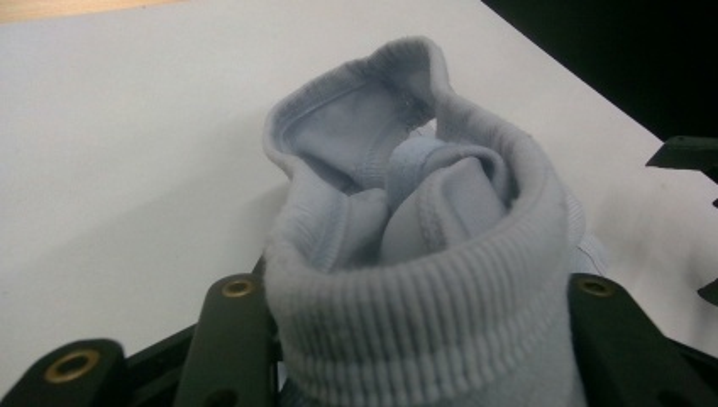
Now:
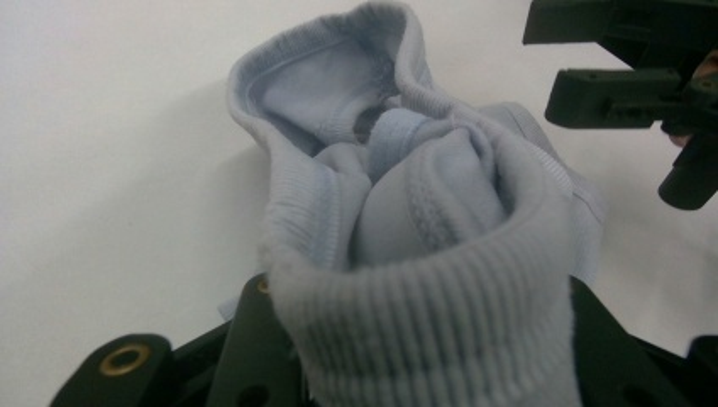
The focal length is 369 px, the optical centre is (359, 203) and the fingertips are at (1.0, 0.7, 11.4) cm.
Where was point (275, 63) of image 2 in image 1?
[306, 108]
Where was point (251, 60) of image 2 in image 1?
[284, 106]
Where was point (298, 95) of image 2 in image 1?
[331, 137]
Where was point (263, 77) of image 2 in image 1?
[296, 121]
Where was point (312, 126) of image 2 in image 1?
[348, 168]
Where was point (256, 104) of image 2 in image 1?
[290, 145]
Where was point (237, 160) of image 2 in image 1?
[270, 195]
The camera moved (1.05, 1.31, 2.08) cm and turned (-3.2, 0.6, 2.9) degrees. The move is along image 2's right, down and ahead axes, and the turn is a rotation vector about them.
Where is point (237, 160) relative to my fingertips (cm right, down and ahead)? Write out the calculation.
In image 1: (270, 195)
Lens distortion: small
Without the rotation = (270, 195) rotated by (3.2, -0.6, -2.9) degrees = (265, 179)
Disparity in x = 265 - 237 = 28 px
Pixels from centre = 265 - 359 = -94 px
Depth = (focal length × move right - pixels from centre × move ahead) / disparity = (369 × 1.05 - (-94) × 2.08) / 28 = (387.45 - (-195.52)) / 28 = 582.97 / 28 = 20.8 cm
Right of the camera = (x - centre x) × depth / focal length = (237 - 359) × 20.8 / 369 = -6.9 cm
Down from the camera = (y - centre y) × depth / focal length = (160 - 203) × 20.8 / 369 = -2.4 cm
Offset = (right, down, depth) - fingertips = (-6.9, -2.4, 20.8) - (1.0, 0.7, 11.4) = (-7.9, -3.1, 9.4) cm
Between the fingers? no
